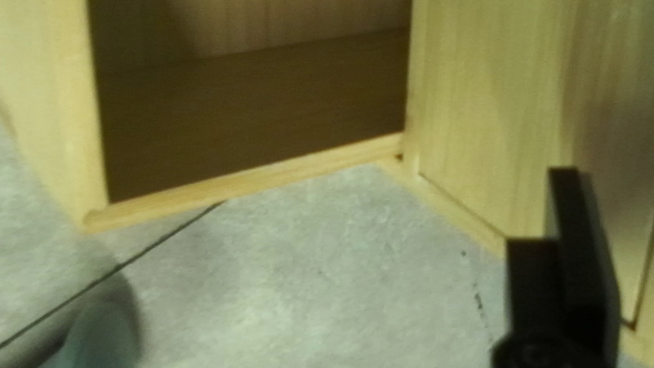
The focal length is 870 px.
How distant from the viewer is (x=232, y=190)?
7.72 inches

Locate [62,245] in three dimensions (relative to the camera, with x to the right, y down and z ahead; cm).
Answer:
(-7.6, 1.8, 27.2)

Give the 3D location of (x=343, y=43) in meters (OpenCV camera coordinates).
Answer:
(0.005, -0.042, 0.264)

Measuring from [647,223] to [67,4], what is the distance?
0.108m

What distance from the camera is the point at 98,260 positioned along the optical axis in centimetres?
28.0

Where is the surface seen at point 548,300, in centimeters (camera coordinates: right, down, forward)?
(3.1, 1.7, 12.0)

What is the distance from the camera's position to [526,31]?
0.167 metres

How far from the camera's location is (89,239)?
0.275 m

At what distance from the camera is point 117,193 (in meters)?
0.186

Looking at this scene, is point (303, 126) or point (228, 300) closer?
point (303, 126)

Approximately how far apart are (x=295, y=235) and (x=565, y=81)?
171mm

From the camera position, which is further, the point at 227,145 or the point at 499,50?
the point at 227,145

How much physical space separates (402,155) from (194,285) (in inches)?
4.46

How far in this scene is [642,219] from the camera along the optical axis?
0.149 meters

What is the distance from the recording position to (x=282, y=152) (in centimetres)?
20.4

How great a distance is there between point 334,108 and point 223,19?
0.045 metres

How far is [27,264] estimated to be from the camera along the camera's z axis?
269 millimetres

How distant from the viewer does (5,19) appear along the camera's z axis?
0.635ft

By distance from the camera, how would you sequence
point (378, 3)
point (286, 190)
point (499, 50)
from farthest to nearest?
point (286, 190)
point (378, 3)
point (499, 50)

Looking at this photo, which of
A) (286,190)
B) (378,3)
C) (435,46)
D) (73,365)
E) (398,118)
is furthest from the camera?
(286,190)

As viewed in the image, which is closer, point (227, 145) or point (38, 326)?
point (227, 145)

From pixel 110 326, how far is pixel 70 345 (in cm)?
2.2

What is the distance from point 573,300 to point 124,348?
20.2 cm
